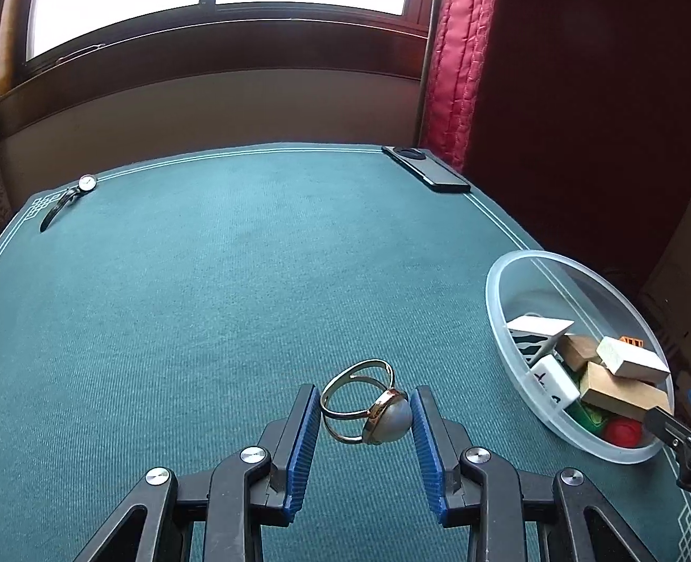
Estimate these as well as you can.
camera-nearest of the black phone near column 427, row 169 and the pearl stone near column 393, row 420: the pearl stone
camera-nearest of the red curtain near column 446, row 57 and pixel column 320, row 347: pixel column 320, row 347
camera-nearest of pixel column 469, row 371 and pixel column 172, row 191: pixel column 469, row 371
